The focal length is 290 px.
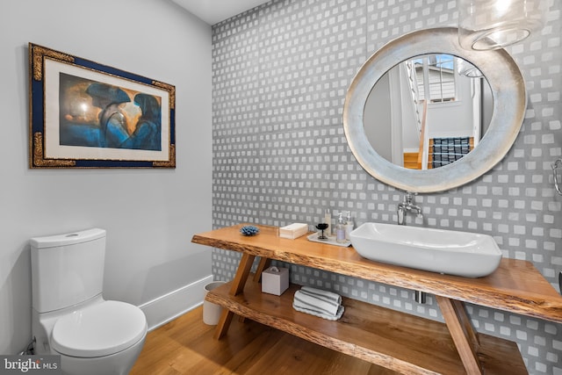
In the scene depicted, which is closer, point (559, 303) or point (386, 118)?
point (559, 303)

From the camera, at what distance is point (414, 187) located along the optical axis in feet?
5.88

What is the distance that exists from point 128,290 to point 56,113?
1.32 meters

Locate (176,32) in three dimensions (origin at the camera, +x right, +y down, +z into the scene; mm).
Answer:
(-887, -1318, 2463)

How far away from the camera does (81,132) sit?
1872mm

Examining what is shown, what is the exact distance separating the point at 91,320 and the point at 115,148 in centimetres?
112

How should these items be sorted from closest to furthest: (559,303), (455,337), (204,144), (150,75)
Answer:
(559,303) < (455,337) < (150,75) < (204,144)

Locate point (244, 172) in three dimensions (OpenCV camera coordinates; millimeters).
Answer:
(-327, -134, 2590)

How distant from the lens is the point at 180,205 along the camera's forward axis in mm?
2559

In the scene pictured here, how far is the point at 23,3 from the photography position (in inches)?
63.9

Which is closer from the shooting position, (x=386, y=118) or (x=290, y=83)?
(x=386, y=118)

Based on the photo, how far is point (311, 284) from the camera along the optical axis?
7.29 feet

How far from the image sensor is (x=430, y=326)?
67.2 inches

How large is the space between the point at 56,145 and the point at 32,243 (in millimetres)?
592

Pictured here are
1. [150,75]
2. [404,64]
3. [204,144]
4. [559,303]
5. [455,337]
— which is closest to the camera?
[559,303]

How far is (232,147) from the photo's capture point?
2.68 meters

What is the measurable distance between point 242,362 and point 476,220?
1688 mm

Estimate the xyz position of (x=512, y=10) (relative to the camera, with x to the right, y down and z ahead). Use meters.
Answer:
(0.95, -0.73, 1.18)

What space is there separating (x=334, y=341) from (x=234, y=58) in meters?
2.39

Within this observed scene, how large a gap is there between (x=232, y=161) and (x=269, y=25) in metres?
1.19

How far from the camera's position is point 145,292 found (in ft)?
7.55

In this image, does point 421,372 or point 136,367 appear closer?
point 421,372

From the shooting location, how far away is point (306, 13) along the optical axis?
7.17 feet
